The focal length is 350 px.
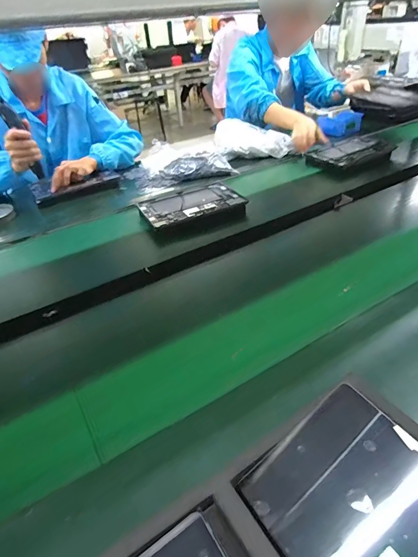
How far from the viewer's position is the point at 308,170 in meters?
1.121

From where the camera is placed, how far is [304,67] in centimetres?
147.6

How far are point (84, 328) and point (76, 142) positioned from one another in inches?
28.41

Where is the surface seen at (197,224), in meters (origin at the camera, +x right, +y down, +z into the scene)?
(-0.028, -0.140, 0.913)

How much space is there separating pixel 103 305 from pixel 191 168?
531 millimetres

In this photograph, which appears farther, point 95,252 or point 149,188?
point 149,188

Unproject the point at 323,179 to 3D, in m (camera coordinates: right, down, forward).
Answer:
(0.364, -0.316, 1.125)

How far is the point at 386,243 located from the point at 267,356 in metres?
0.842

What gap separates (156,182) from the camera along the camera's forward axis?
1053mm

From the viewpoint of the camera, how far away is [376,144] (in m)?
1.095

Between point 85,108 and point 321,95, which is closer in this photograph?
point 85,108

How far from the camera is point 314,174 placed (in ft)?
3.683

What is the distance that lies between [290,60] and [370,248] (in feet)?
2.744

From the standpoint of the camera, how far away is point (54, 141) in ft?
3.622

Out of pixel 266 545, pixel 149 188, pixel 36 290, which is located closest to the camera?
pixel 266 545

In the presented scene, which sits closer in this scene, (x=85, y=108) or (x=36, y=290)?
(x=36, y=290)

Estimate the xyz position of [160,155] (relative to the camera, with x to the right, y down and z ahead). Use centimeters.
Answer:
(-14.5, -36.9, 106.1)

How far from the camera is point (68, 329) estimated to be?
0.667 metres

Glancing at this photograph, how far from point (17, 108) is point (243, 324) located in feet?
2.912

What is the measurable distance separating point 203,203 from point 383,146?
0.626 meters

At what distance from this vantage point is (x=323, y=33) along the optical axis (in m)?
1.848

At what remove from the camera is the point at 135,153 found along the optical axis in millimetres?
1192

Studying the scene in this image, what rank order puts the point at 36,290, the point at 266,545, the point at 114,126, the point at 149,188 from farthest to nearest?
the point at 114,126 → the point at 149,188 → the point at 36,290 → the point at 266,545
